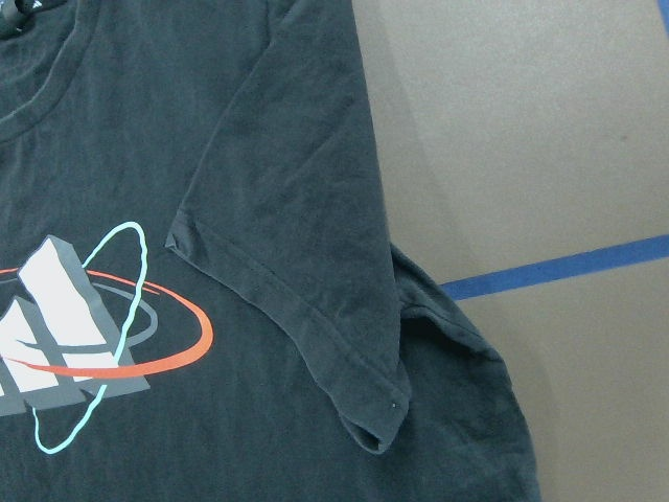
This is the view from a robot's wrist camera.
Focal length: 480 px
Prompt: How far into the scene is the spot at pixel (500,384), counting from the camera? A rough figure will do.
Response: approximately 22 centimetres

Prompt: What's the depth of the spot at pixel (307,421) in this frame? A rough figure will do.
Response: approximately 26 centimetres

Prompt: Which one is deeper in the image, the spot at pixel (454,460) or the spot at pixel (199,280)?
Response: the spot at pixel (199,280)

